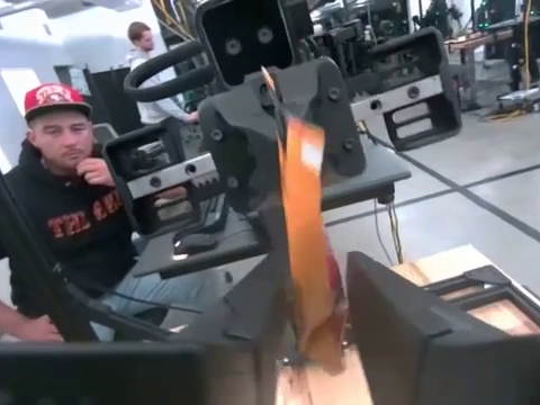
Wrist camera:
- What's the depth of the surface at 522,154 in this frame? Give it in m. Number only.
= 3.15
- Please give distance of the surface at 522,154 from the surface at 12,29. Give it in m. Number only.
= 5.97
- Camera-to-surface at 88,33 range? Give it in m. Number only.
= 4.69
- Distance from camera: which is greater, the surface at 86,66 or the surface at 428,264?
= surface at 86,66
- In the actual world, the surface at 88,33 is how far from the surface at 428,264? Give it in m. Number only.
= 5.26
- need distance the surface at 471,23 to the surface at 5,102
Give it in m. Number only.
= 5.96
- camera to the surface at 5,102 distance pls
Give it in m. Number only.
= 4.68
